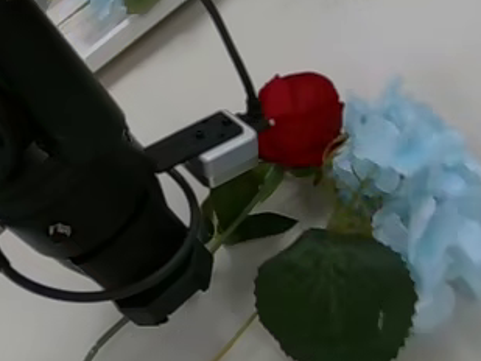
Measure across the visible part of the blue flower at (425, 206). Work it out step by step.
Physical size ≈ 13.0 cm
Opposite edges: (363, 100), (479, 297)
Size in pixels = sqrt((479 - 363)^2 + (297 - 100)^2) = 229 px
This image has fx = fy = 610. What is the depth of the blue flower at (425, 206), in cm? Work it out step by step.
Depth = focal length * physical size / size in pixels = 610 * 13.0 / 229 = 34.6 cm
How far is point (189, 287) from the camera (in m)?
0.361
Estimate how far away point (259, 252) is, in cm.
44.5
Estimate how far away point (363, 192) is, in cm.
35.5
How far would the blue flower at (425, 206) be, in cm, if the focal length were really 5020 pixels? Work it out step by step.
Depth = focal length * physical size / size in pixels = 5020 * 13.0 / 229 = 285.0 cm
